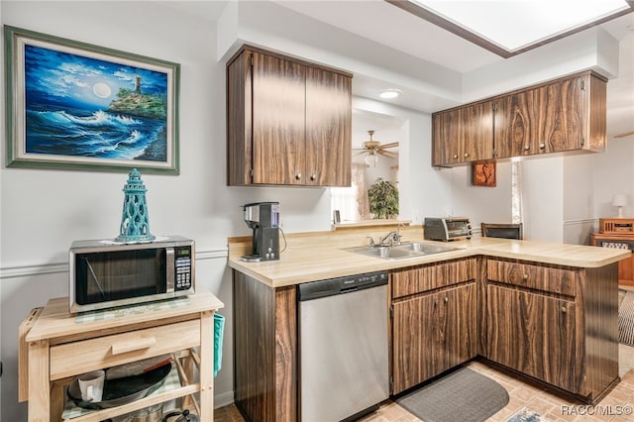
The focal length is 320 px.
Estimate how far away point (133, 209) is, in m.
1.537
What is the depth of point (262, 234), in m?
2.008
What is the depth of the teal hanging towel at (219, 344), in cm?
159.6
